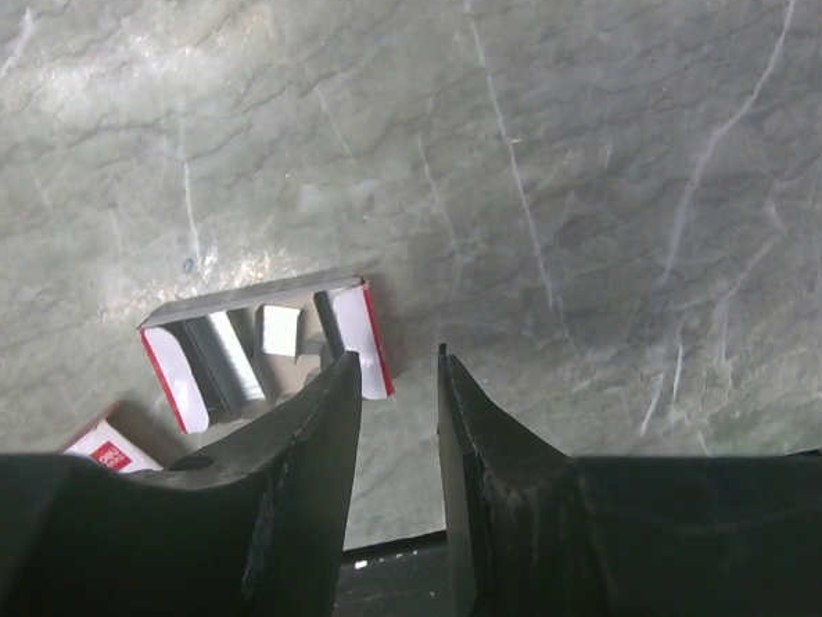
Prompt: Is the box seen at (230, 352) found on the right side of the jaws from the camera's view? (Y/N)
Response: N

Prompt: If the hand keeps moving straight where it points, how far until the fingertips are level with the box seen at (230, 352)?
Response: Roughly 1.5 centimeters.

